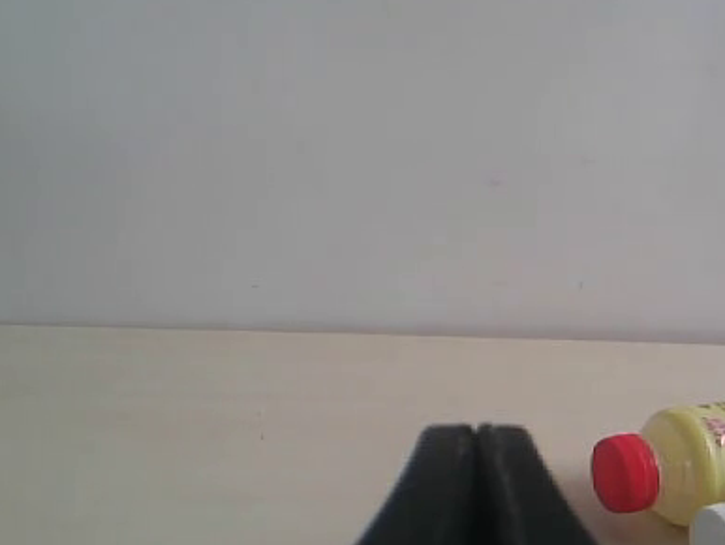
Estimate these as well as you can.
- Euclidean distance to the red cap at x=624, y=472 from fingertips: 38.9 centimeters
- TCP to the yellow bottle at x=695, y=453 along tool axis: 31.9 centimeters
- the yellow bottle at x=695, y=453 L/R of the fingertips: right
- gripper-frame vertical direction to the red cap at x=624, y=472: down
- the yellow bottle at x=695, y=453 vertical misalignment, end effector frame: 20.1 centimeters down
